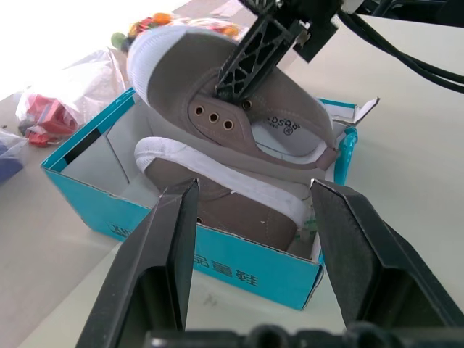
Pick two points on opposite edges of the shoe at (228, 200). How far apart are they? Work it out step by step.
Real size ≈ 16.0 cm
Endpoints: (135, 157), (296, 232)
Apparent size = √((296 - 135)² + (232 - 157)²) = 178 px
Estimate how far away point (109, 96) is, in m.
0.39
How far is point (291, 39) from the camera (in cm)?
17.4
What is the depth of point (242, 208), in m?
0.23
